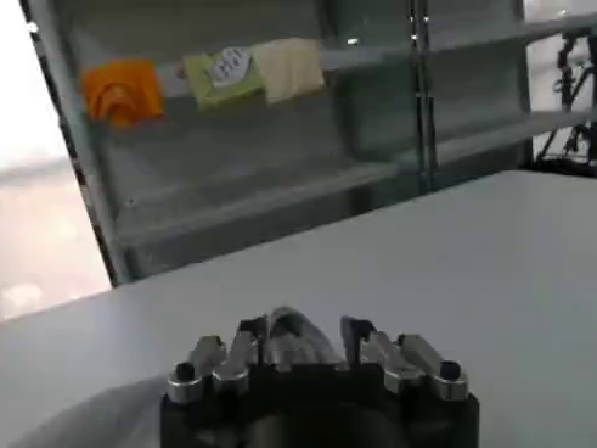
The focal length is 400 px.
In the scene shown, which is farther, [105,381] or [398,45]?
[398,45]

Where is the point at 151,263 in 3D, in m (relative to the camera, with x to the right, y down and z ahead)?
(-0.534, 0.143, 1.427)

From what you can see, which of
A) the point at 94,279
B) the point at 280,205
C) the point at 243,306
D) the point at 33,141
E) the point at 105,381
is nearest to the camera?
the point at 105,381

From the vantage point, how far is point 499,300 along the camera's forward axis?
38.6cm

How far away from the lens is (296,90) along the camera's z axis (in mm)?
1144

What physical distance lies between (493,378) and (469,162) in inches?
68.16

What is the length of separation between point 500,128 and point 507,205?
1.19m

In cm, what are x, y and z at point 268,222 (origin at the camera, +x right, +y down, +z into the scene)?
(-12.0, -0.7, 155.5)

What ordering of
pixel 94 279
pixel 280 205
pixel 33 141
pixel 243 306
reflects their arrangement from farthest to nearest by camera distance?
1. pixel 94 279
2. pixel 33 141
3. pixel 280 205
4. pixel 243 306

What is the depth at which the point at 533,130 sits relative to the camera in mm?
1563

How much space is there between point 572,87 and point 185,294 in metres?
2.23

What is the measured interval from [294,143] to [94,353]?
1.26m

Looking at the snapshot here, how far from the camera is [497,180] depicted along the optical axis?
76.3 centimetres

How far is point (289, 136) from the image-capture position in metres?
1.55

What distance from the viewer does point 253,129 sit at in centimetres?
149.3

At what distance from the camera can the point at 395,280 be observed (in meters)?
0.46

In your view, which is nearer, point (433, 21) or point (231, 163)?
point (231, 163)

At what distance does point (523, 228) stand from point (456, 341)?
0.899 feet

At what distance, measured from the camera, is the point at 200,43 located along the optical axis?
1.39 metres

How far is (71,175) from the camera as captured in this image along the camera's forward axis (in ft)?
4.83

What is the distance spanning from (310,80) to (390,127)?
0.35m

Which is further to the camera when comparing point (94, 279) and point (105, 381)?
point (94, 279)

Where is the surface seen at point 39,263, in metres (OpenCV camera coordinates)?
(-1.011, 0.154, 1.511)
